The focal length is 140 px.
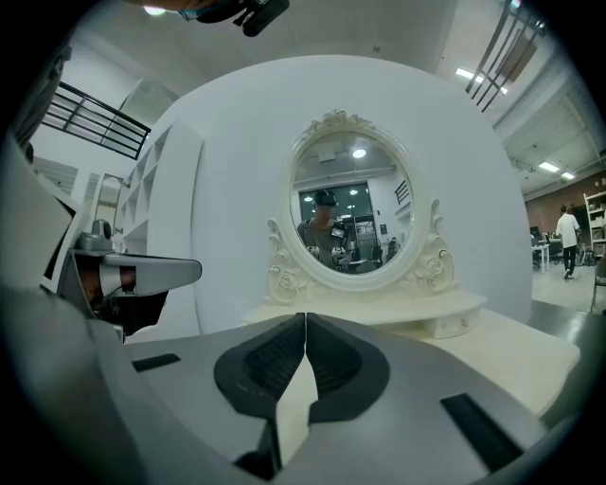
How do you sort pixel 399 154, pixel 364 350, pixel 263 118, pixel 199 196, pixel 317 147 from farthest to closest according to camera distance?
pixel 199 196, pixel 263 118, pixel 317 147, pixel 399 154, pixel 364 350

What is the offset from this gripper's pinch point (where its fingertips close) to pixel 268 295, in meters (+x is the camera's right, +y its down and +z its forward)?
(-0.133, 0.147, 0.407)

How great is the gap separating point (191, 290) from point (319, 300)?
0.70 meters

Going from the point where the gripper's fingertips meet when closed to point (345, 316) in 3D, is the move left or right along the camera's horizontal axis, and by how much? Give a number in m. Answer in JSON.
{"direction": "right", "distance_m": 0.118}

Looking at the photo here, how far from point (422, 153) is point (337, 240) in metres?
0.50

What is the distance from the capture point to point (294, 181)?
0.56m

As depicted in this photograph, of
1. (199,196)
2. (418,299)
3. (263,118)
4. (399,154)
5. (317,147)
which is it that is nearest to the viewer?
(418,299)

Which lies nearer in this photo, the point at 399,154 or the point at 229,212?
the point at 399,154

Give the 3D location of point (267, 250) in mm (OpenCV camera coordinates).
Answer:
(-152, 33, 561)

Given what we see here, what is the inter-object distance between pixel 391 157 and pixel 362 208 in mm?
256

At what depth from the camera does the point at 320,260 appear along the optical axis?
1.648ft

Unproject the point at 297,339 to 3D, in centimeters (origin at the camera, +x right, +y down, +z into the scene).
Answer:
(-0.5, 6.9, 9.0)

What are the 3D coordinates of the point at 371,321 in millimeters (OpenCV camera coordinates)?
(168, 201, 316)

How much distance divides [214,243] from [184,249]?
21.3cm

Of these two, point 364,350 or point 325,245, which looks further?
point 325,245

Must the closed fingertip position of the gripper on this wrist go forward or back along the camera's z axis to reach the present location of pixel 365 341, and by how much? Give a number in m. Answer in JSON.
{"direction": "back", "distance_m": 0.043}

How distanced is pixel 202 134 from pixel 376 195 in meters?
1.23

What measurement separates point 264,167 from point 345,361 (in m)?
0.70

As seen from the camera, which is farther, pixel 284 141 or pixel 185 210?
pixel 185 210

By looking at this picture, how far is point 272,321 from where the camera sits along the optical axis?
0.09m

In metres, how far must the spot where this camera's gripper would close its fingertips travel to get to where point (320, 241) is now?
0.42

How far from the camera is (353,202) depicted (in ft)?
1.66

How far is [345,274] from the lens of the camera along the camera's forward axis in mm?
465

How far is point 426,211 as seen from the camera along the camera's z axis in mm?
388

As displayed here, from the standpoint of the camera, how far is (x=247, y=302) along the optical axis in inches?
22.42

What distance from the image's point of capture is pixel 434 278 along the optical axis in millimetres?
363

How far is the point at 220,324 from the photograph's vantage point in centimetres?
60.4
